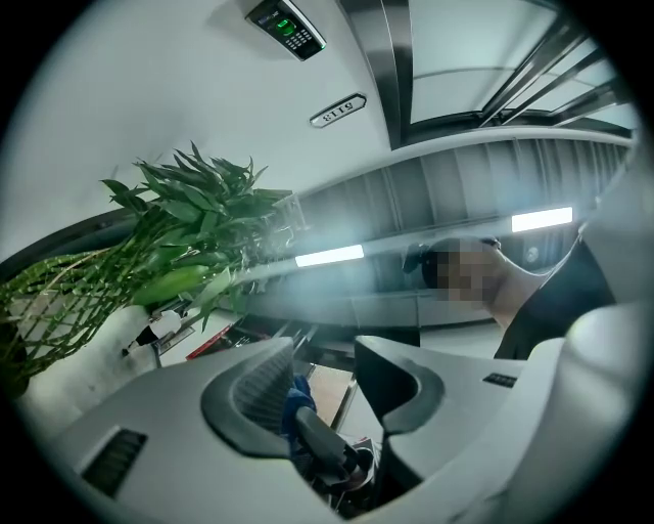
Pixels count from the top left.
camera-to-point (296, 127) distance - 0.57 m
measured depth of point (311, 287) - 3.10 m
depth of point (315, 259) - 2.44 m
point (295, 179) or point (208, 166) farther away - point (295, 179)
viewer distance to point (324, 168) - 1.30 m
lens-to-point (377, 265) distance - 2.36 m
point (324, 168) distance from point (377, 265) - 1.63 m
